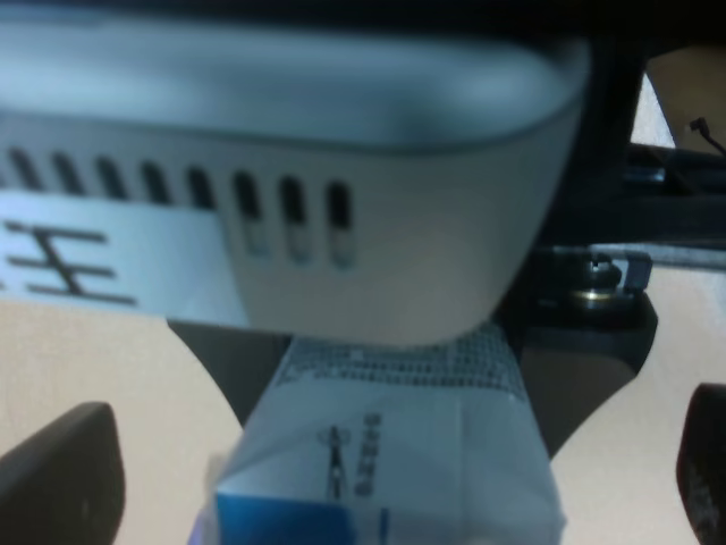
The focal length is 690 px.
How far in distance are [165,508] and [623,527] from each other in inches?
8.07

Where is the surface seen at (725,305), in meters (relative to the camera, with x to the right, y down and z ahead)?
(0.169, 0.017, 0.324)

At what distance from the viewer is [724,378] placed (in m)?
0.315

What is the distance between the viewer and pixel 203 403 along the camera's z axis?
0.332 metres

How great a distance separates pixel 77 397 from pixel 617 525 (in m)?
0.257

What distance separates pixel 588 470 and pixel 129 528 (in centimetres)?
20.9

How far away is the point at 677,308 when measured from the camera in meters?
0.326

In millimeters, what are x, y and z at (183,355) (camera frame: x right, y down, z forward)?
(-88, 43, 340)

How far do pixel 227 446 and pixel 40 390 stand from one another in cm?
9.8

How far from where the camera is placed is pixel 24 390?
0.342 meters

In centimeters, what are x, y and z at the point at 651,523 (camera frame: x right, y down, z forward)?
(12.6, 11.1, 30.3)

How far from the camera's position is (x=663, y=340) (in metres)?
0.323

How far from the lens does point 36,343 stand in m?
0.348

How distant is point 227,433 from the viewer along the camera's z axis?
327mm

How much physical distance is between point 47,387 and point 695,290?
0.315m

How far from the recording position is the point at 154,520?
318 mm

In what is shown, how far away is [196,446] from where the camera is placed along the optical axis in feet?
1.071

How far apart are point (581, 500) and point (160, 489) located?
19.1 centimetres
